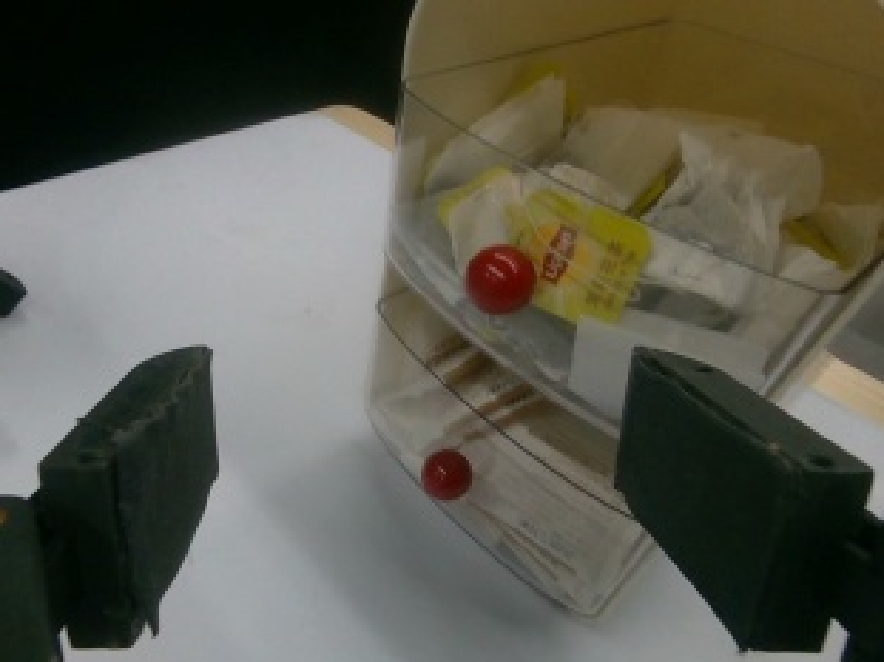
<question>I'm about to grab the small red knob near x=447, y=475. How wide is it?</question>
<answer>It measures about 1.6 cm.</answer>
<question>What is the distance between the camera and the small red knob near x=447, y=475?</question>
<answer>Roughly 20.4 cm.</answer>
